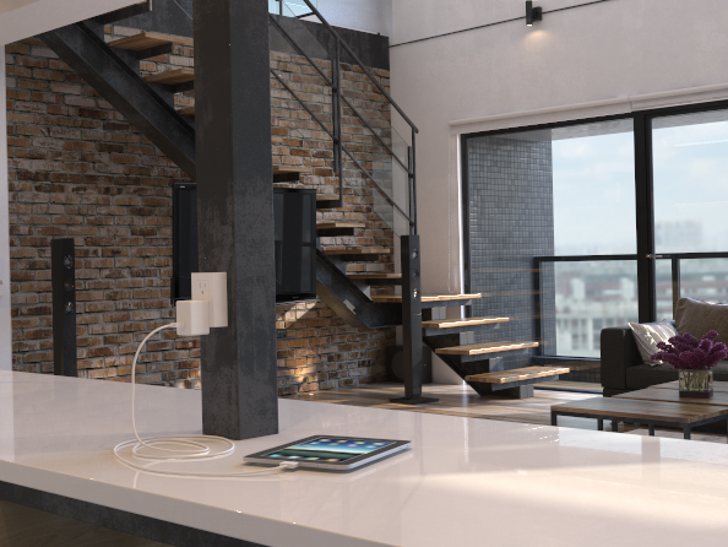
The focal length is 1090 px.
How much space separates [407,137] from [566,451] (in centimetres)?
764

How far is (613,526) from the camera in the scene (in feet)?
4.10

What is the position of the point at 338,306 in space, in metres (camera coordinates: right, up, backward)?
(-0.19, -0.24, -8.17)

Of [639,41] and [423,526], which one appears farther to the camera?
[639,41]

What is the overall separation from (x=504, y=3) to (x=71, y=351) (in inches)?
172

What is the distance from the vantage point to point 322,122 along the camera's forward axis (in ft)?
24.1

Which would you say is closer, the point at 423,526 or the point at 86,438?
the point at 423,526

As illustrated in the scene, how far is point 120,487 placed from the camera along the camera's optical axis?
1.52 m

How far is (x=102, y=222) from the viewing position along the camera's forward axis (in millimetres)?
7158

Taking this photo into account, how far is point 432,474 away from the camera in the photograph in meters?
1.57

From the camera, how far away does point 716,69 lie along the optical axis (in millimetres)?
7431

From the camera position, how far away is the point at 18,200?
6.70 m

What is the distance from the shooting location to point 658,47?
771 centimetres

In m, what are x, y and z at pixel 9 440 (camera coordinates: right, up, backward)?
(-0.64, -0.30, -1.93)

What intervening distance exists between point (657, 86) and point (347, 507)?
687 cm

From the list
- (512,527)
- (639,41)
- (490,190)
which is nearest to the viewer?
(512,527)

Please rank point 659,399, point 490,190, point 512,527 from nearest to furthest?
point 512,527 < point 659,399 < point 490,190

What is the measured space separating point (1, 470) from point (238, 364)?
1.41ft

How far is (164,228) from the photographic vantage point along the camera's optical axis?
7.55 metres

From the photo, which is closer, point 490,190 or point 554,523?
point 554,523

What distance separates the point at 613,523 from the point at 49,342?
6.04 meters

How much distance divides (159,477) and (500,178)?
24.1 ft

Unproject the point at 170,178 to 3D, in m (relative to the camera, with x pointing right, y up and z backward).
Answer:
(-1.36, 0.67, -7.59)
